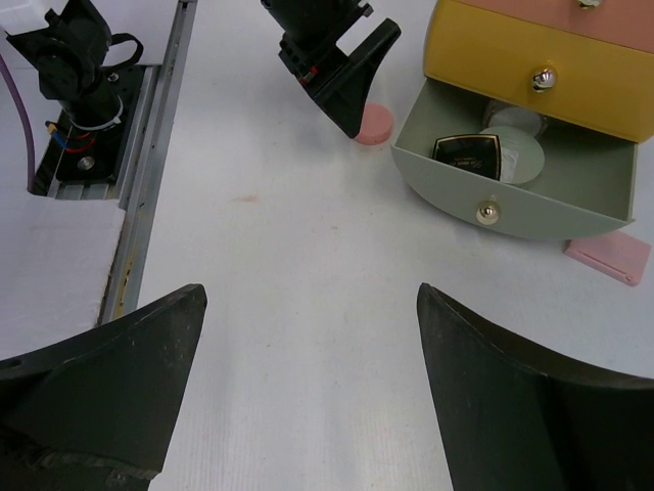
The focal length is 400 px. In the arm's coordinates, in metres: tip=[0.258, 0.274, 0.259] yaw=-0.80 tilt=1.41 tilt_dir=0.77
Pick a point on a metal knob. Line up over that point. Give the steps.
Metal knob: pixel (544, 81)
Going straight down, the gripper lands at: (313, 404)
Gap right in the image ≈ 0.197 m
Gap up in the image ≈ 0.246 m
Image right, in the arm's axes = (cos(yaw), sin(yaw)) = (cos(-0.80), sin(-0.80)) = (0.697, -0.717)
Image up, in the arm's axes = (-sin(yaw), cos(yaw)) = (0.717, 0.697)
Move = gap right × image right + gap up × image up = 0.197 × (0.697, -0.717) + 0.246 × (0.717, 0.697) = (0.314, 0.030) m
Target = tip + move = (0.258, 0.274) + (0.314, 0.030) = (0.572, 0.304) m
Length of the move = √(0.314² + 0.030²) = 0.315 m
Already lined up (within 0.02 m)? 0.315 ≥ 0.02, so no
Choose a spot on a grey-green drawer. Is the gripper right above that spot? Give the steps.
Grey-green drawer: pixel (579, 196)
Going straight down, the gripper lands at: (313, 404)
Gap right in the image ≈ 0.252 m
Gap up in the image ≈ 0.179 m
Image right, in the arm's axes = (cos(yaw), sin(yaw)) = (cos(-0.80), sin(-0.80)) = (0.697, -0.717)
Image up, in the arm's axes = (-sin(yaw), cos(yaw)) = (0.717, 0.697)
Move = gap right × image right + gap up × image up = 0.252 × (0.697, -0.717) + 0.179 × (0.717, 0.697) = (0.304, -0.056) m
Target = tip + move = (0.258, 0.274) + (0.304, -0.056) = (0.562, 0.218) m
Length of the move = √(0.304² + (-0.056)²) = 0.309 m
Lined up (within 0.02 m)? 0.309 ≥ 0.02, so no
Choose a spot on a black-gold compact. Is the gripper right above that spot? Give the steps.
Black-gold compact: pixel (475, 153)
Going straight down, the gripper lands at: (313, 404)
Gap right in the image ≈ 0.157 m
Gap up in the image ≈ 0.226 m
Image right, in the arm's axes = (cos(yaw), sin(yaw)) = (cos(-0.80), sin(-0.80)) = (0.697, -0.717)
Image up, in the arm's axes = (-sin(yaw), cos(yaw)) = (0.717, 0.697)
Move = gap right × image right + gap up × image up = 0.157 × (0.697, -0.717) + 0.226 × (0.717, 0.697) = (0.271, 0.045) m
Target = tip + move = (0.258, 0.274) + (0.271, 0.045) = (0.529, 0.319) m
Length of the move = √(0.271² + 0.045²) = 0.275 m
Lined up (within 0.02 m)? 0.275 ≥ 0.02, so no
